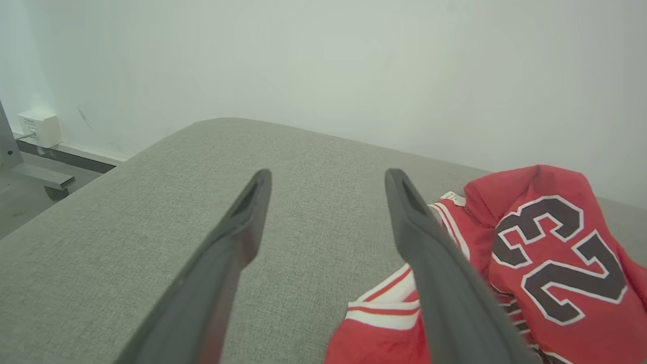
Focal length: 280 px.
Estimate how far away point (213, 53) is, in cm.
62.9
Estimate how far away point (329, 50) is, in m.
0.589
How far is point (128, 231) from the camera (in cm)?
25.0
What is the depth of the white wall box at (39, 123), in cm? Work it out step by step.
Actual span ≈ 12.1 cm
Edge pixels: (35, 108), (46, 148)
Span in pixels = √((46 - 35)² + (148 - 108)²) = 41 px
Depth = focal length · actual span / span in pixels = 280 · 12.1 / 41 = 82.6 cm
